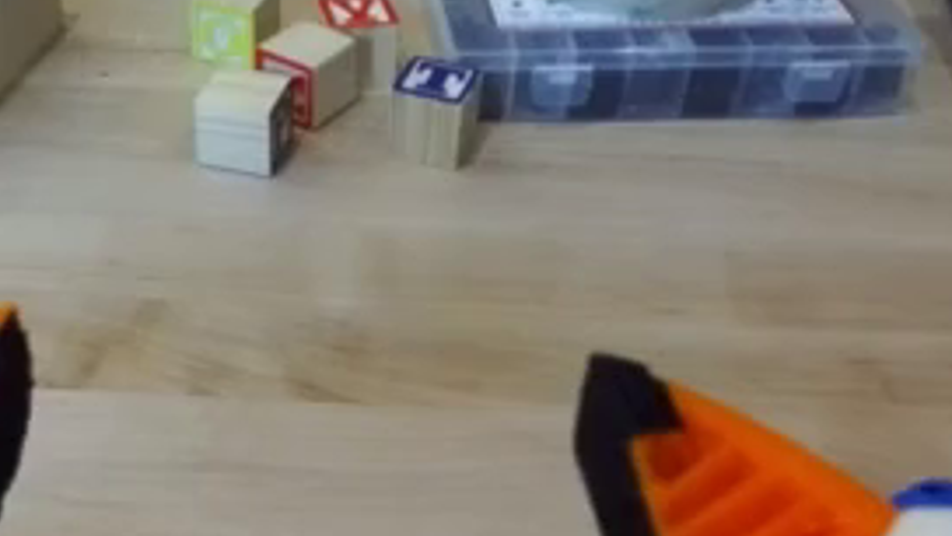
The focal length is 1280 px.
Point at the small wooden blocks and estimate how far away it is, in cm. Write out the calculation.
Pixel: (313, 71)
Edge pixels: (297, 24), (345, 110)
Size in pixels = sqrt((345 - 297)**2 + (110 - 24)**2) = 98 px
Real size ~ 3.9 cm
Distance from the camera = focal length * real size / size in pixels = 1280 * 3.9 / 98 = 50.9 cm
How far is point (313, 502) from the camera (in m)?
0.370
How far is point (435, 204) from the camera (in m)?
0.480
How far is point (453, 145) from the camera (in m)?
0.490
